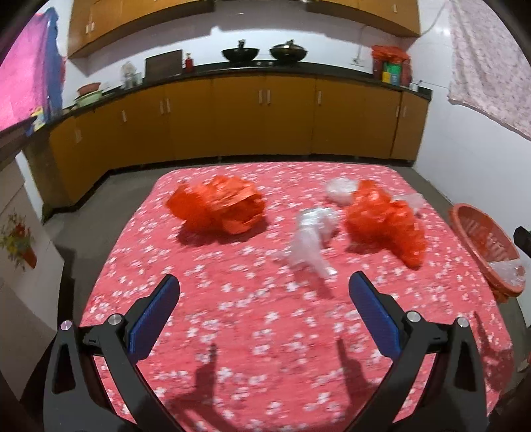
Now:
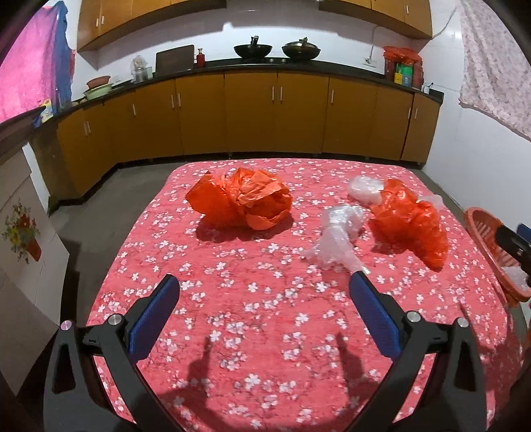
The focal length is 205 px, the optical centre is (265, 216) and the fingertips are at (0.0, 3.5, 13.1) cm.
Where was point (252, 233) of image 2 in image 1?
[229, 237]
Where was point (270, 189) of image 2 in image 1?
[243, 195]
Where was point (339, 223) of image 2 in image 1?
[310, 226]
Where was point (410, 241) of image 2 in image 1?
[387, 240]
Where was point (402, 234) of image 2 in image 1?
[377, 234]
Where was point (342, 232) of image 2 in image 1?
[312, 234]
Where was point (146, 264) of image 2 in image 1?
[133, 267]
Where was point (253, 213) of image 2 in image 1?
[228, 218]
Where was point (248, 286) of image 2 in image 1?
[222, 287]
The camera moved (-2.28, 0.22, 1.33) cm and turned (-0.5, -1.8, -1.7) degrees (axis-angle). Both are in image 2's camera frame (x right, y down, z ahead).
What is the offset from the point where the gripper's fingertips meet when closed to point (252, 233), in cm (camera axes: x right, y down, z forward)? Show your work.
Same point in image 1: (229, 237)
Lens distortion: small
With the camera's turn undone = (229, 237) rotated by (0.5, 1.8, 1.7) degrees = (235, 234)
Disparity in x = 235 - 252 = -17 px
Pixels from centre = 235 - 265 = -30 px
Depth = (focal length * move right - pixels from centre * move ahead) / disparity = (205 * (-2.28) - (-30) * 1.33) / (-17) = (-467.4 - (-39.9)) / (-17) = -427.5 / (-17) = 25.1 cm
Right of the camera = (x - centre x) * depth / focal length = (252 - 265) * 25.1 / 205 = -1.6 cm
Down from the camera = (y - centre y) * depth / focal length = (233 - 216) * 25.1 / 205 = 2.1 cm
Offset = (right, down, depth) - fingertips = (-1.6, 2.1, 25.1) - (0.0, 3.5, 13.1) = (-1.6, -1.4, 12.0) cm
Between the fingers? no
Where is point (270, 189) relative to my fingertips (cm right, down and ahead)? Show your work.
Same point in image 1: (243, 195)
Lens distortion: small
With the camera's turn undone = (243, 195) rotated by (0.5, 1.8, 1.7) degrees = (250, 193)
Disparity in x = 250 - 270 = -20 px
Pixels from centre = 250 - 265 = -15 px
Depth = (focal length * move right - pixels from centre * move ahead) / disparity = (205 * (-2.28) - (-15) * 1.33) / (-20) = (-467.4 - (-19.95)) / (-20) = -447.45 / (-20) = 22.4 cm
Right of the camera = (x - centre x) * depth / focal length = (270 - 265) * 22.4 / 205 = 0.5 cm
Down from the camera = (y - centre y) * depth / focal length = (189 - 216) * 22.4 / 205 = -3.0 cm
Offset = (right, down, depth) - fingertips = (0.5, -3.0, 22.4) - (0.0, 3.5, 13.1) = (0.5, -6.5, 9.3) cm
Between the fingers? no
